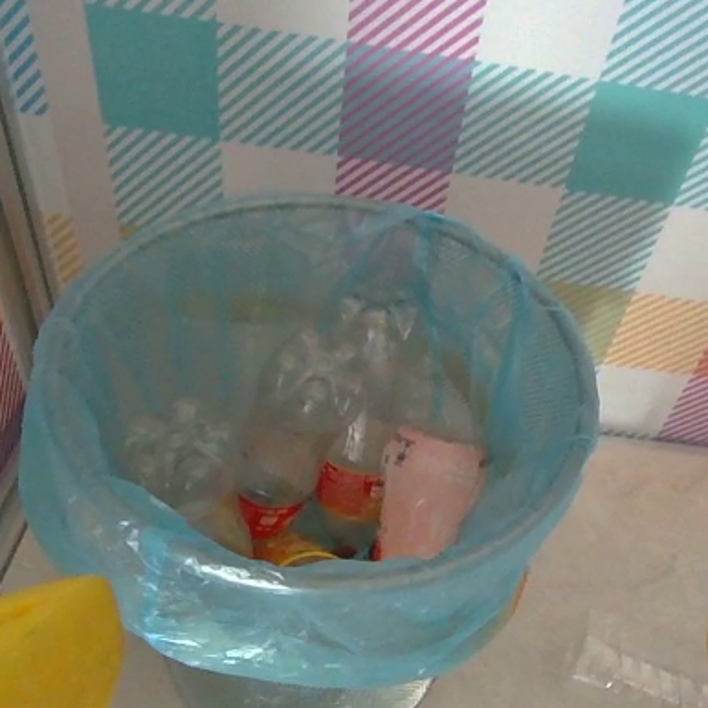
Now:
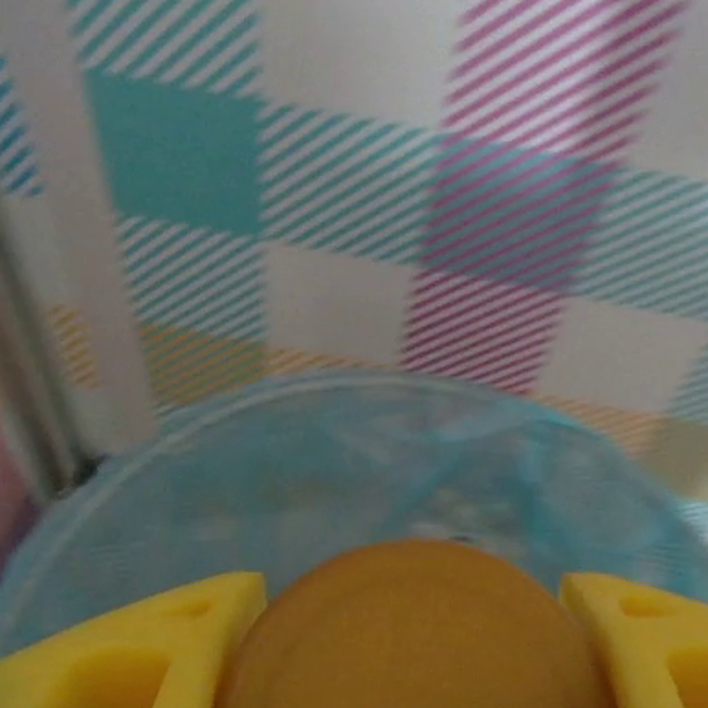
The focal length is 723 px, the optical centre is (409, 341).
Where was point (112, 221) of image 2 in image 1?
[102, 132]
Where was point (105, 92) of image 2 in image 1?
[100, 22]
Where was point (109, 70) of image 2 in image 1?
[105, 5]
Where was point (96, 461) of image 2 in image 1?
hidden
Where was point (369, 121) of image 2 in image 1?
[296, 36]
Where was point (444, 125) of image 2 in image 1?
[349, 36]
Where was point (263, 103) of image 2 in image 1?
[218, 25]
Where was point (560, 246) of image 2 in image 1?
[440, 130]
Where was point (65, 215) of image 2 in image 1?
[64, 129]
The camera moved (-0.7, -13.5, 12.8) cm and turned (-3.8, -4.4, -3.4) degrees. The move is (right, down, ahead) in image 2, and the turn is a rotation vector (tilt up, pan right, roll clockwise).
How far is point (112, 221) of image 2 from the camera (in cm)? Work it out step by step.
In image 1: (102, 132)
Lens distortion: small
With the camera's turn undone = (102, 132) rotated by (3.8, 4.4, 3.4) degrees = (174, 70)
Parallax in y = 70 - 221 = -151 px
Pixels from centre = 70 - 341 = -271 px
Depth = (focal length · move down - pixels from centre · move ahead) / parallax = (723 · (-13.5) - (-271) · 12.8) / (-151) = (-9760.5 - (-3468.8)) / (-151) = -6291.7 / (-151) = 41.7 cm
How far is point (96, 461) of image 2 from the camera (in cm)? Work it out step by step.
In image 1: hidden, so can't triangulate
Estimated depth ≈ 59.8 cm
